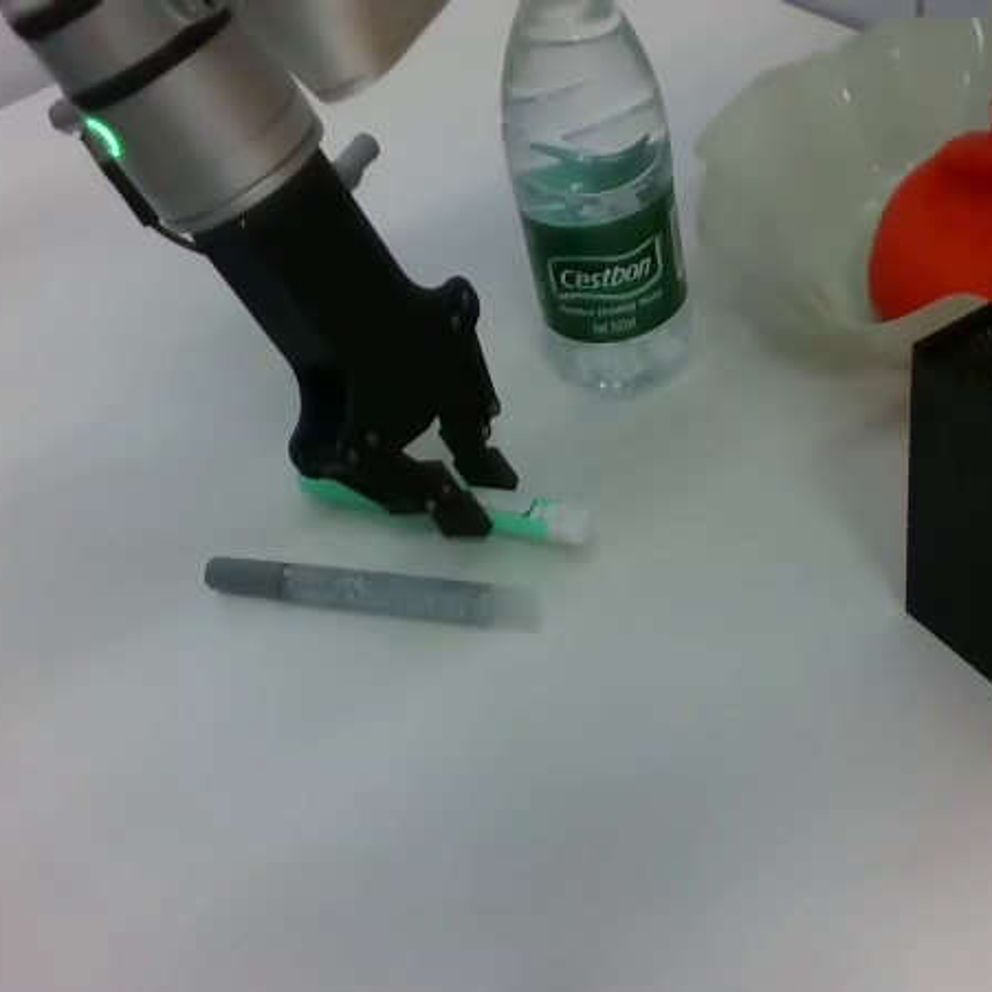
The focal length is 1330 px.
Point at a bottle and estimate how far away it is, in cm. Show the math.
Position in the image: (581, 97)
Endpoints: (519, 204), (673, 180)
Span in pixels = √((673 - 519)² + (204 - 180)²) = 156 px
Actual span ≈ 5.7 cm
Depth = focal length × actual span / span in pixels = 1330 × 5.7 / 156 = 48.6 cm
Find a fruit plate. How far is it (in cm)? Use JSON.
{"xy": [817, 144], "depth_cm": 58.6}
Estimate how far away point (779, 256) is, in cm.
54.9
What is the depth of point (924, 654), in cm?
42.2
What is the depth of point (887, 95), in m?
0.592
